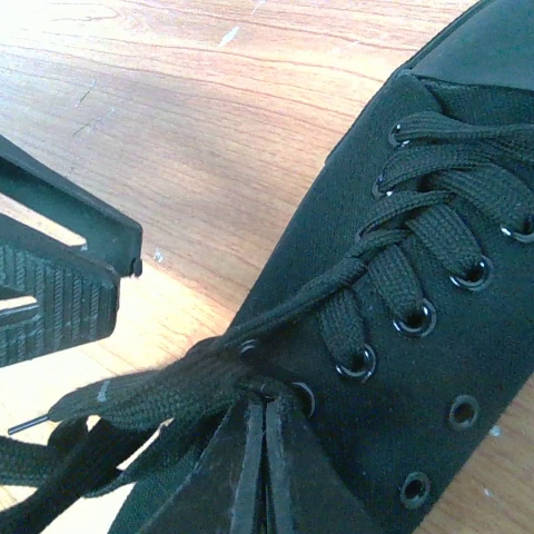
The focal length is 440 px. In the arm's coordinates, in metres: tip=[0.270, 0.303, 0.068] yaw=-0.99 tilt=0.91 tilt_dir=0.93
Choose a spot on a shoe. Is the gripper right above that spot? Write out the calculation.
Shoe: at (444, 250)
Going straight down, the gripper lands at: (263, 420)
Error right in the image: about 0.042 m
Error up in the image: about 0.037 m
Image right, in the arm's axes = (cos(yaw), sin(yaw)) = (cos(-0.99), sin(-0.99)) = (0.549, -0.836)
Image up, in the arm's axes = (-sin(yaw), cos(yaw)) = (0.836, 0.549)
Move = error right * image right + error up * image up = 0.042 * (0.549, -0.836) + 0.037 * (0.836, 0.549) = (0.054, -0.015) m
Goal = tip + move = (0.270, 0.303) + (0.054, -0.015) = (0.324, 0.288) m
Length of the move = sqrt(0.054^2 + (-0.015)^2) = 0.056 m
Lined up (within 0.02 m)? 0.056 >= 0.02, so no
